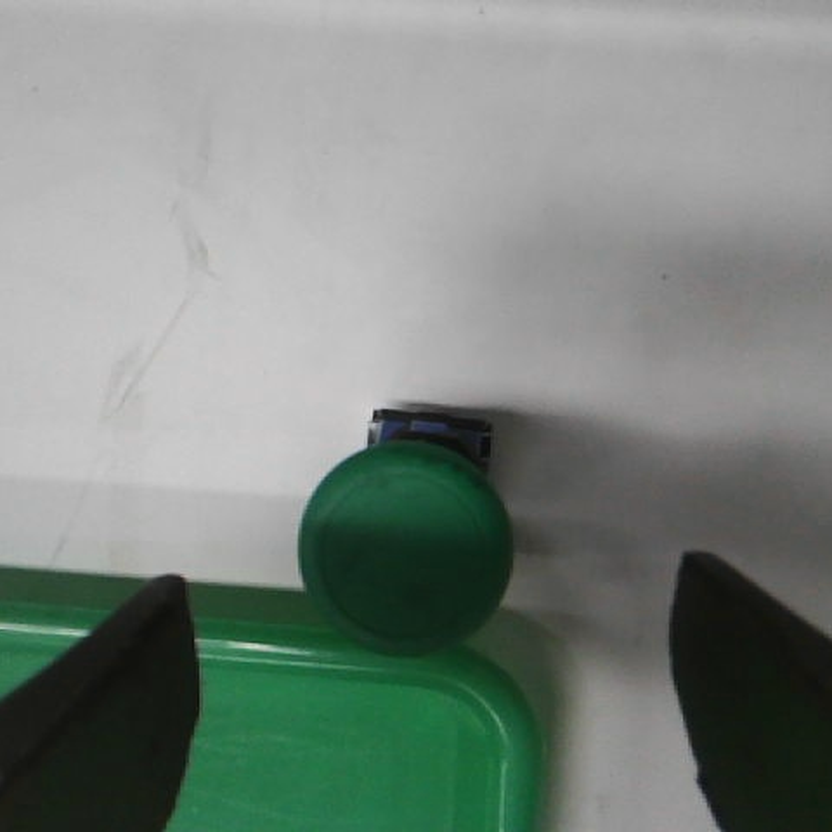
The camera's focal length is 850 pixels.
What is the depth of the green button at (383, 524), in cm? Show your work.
Actual size ≈ 3.7 cm
Edges: (331, 472), (481, 621)
Apparent size = sqrt((481 - 331)^2 + (621 - 472)^2) = 211 px
Distance = focal length * actual size / apparent size = 850 * 3.7 / 211 = 14.9 cm
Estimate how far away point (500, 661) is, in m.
0.23
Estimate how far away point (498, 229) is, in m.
0.22
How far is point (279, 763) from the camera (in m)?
0.23
